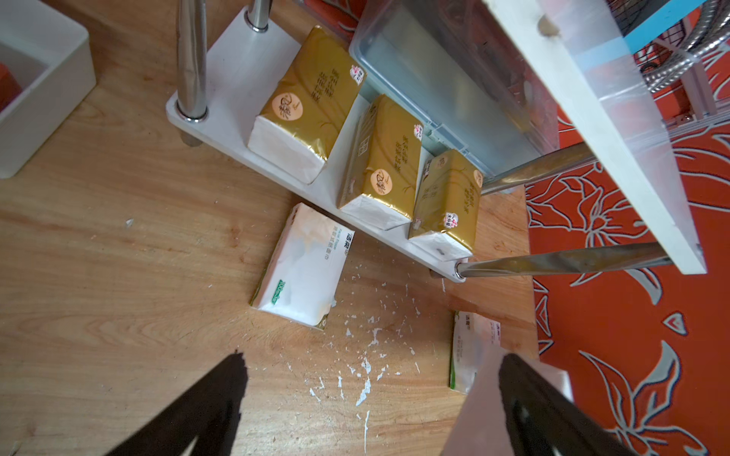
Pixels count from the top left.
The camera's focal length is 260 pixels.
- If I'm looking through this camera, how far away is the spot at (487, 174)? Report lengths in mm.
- About 513 mm
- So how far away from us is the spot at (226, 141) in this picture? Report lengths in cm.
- About 29.3 cm
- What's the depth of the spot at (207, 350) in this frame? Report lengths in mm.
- About 295 mm
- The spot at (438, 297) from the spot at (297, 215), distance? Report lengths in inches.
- About 13.3 in
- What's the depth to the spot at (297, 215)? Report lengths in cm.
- About 33.8 cm
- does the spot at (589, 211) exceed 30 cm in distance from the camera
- Yes
